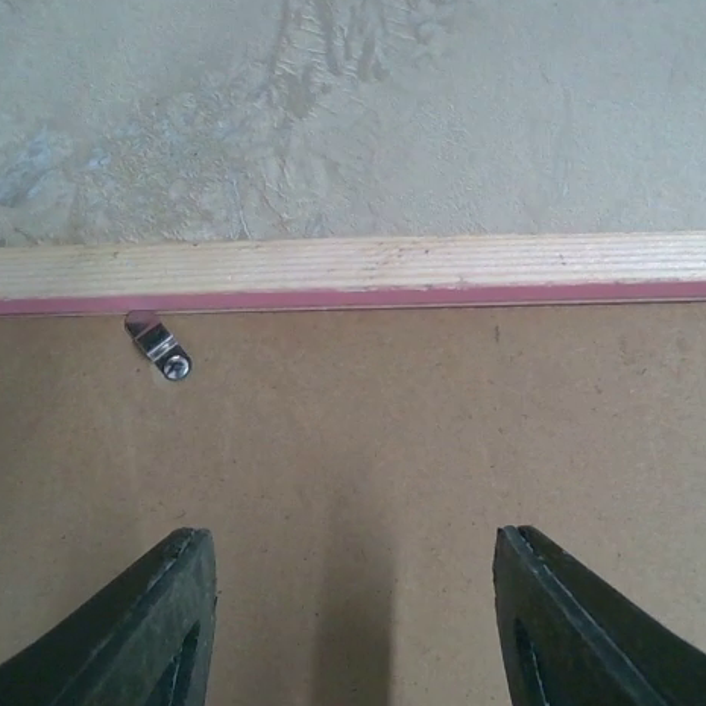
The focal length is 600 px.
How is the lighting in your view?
It is soft and rather dim, with a faint shadow on the board between your fingers.

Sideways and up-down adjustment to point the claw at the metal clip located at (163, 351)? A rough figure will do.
Left: 5 cm / up: 0 cm

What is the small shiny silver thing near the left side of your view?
A metal clip with a screw

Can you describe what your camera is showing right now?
Two dark gripper fingers are over a flat brown board with a small metal clip on it, bordered by a pale strip with a pinkish-red edge, and beyond that is a textured grey surface.

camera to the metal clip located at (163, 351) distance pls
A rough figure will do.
About 16 cm

